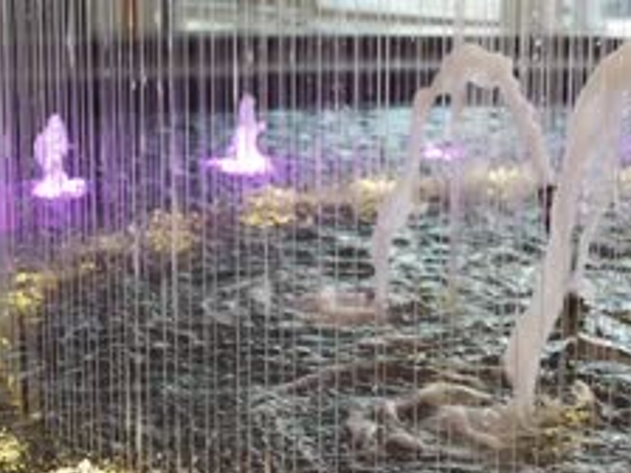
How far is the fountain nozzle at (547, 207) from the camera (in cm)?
824.2
